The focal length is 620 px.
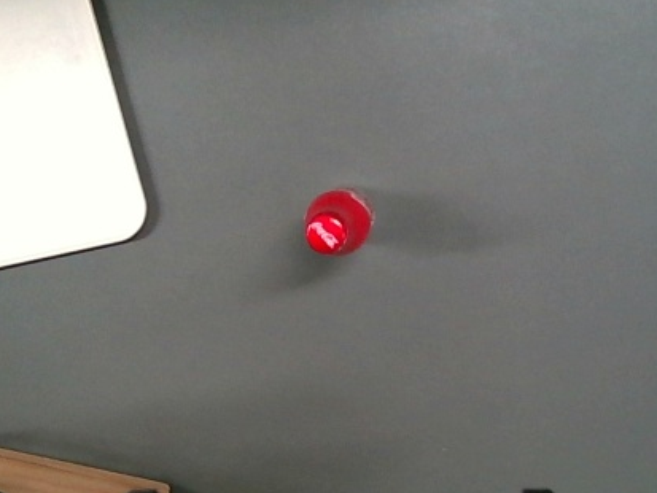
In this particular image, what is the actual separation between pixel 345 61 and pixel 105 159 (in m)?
0.251

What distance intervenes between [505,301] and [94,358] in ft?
1.403

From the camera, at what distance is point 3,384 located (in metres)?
0.659

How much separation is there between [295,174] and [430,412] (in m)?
0.282

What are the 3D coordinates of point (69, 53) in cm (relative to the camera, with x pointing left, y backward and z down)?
(24.3, -60.9, -18.1)

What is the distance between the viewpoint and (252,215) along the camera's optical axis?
616mm

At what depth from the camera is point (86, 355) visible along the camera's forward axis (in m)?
0.649

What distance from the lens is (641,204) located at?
1.909ft

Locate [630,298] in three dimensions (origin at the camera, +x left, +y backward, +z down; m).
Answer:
(-0.305, -0.594, 0.052)

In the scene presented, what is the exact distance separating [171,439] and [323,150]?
34.6 centimetres

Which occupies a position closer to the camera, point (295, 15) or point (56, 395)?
point (295, 15)

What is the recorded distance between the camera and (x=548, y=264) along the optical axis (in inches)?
23.52

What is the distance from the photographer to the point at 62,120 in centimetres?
61.7

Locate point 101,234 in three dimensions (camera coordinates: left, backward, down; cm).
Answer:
(22.5, -62.8, -1.1)

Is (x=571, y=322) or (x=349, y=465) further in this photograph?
(x=349, y=465)

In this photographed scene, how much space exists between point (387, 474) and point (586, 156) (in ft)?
1.265

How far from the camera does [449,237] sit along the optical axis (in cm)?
60.2

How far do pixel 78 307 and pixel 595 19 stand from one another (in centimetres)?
57.8

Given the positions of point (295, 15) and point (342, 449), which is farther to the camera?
point (342, 449)

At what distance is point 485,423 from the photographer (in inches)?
24.58

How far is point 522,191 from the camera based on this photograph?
1.937 feet
